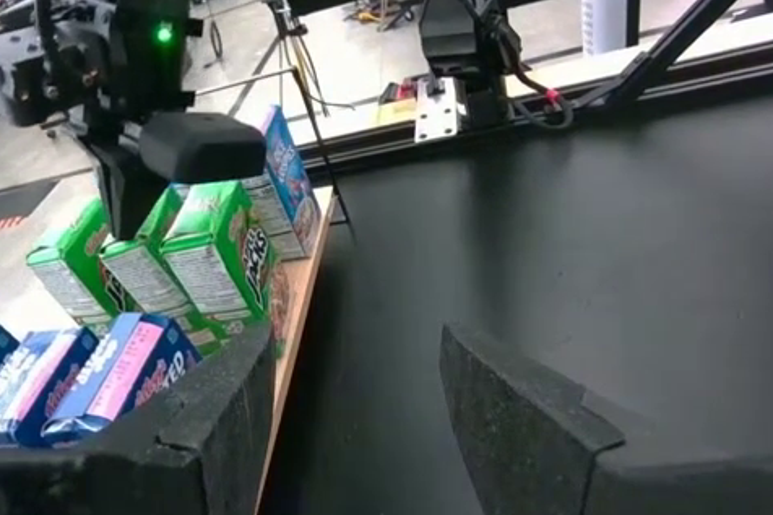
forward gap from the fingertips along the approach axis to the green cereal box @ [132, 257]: 23.3 cm
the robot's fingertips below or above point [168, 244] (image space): below
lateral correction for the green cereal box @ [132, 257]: left
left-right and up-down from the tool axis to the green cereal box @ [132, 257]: left: 13.1 cm, down: 6.8 cm
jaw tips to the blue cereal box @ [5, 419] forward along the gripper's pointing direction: 11.4 cm
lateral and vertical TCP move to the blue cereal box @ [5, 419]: left: 16.0 cm, down: 10.9 cm
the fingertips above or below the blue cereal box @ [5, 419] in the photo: above
